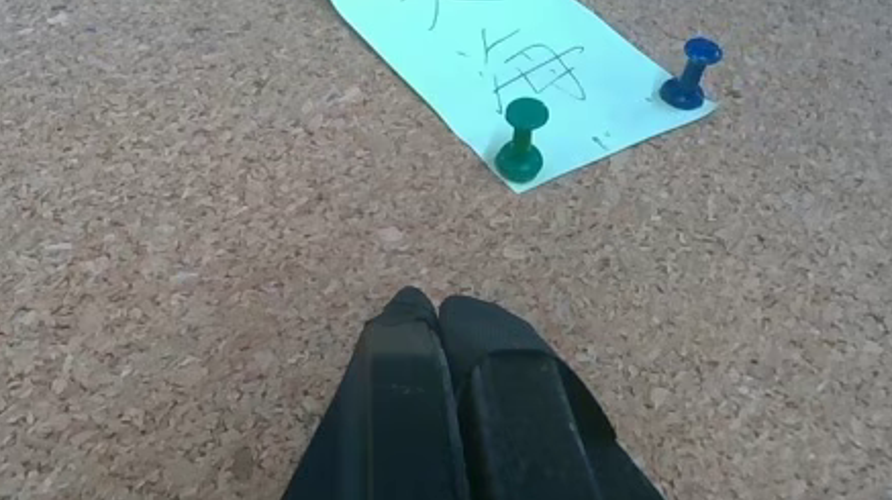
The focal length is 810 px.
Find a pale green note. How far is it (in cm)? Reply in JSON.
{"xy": [507, 29], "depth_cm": 16.5}
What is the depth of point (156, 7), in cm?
16.1
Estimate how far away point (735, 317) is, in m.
0.117
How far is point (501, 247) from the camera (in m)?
0.123
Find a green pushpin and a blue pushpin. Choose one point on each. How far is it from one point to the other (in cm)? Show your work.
Green pushpin: pixel (521, 141), depth ≈ 13.0 cm
Blue pushpin: pixel (695, 72), depth ≈ 14.6 cm
Difference across the image ≈ 3.8 cm
Depth difference = 14.6 - 13.0 = 1.6 cm
Distance = sqrt(difference across the image^2 + depth difference^2) = sqrt(3.8^2 + 1.6^2) = 4.1 cm
